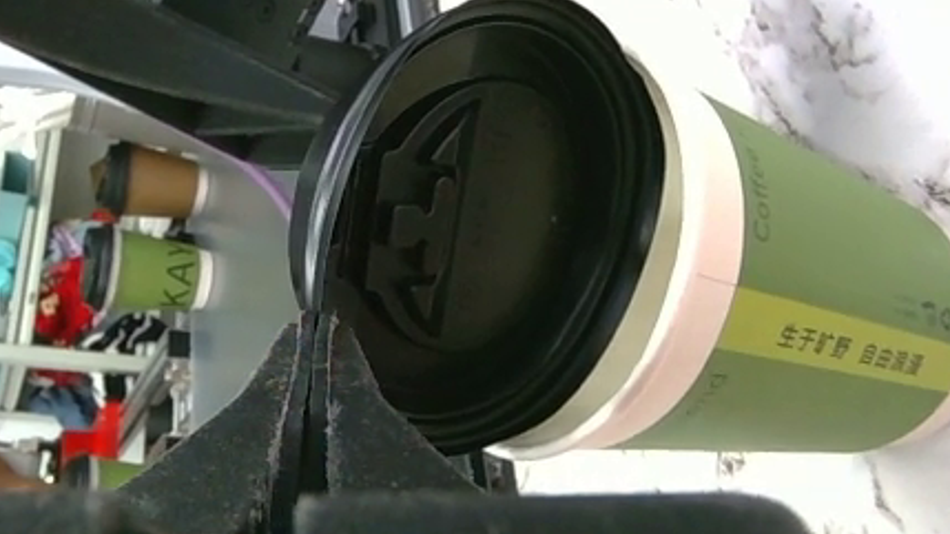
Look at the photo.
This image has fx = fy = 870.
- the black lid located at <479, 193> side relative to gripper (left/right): right
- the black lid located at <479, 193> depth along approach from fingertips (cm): 2.0
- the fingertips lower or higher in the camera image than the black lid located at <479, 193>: lower
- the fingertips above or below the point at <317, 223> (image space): below
